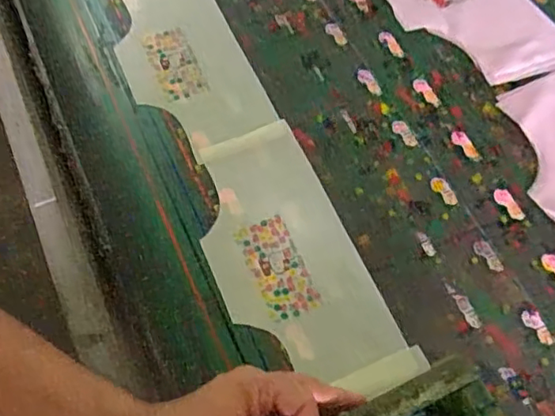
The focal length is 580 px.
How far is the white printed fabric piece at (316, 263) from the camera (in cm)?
55.2
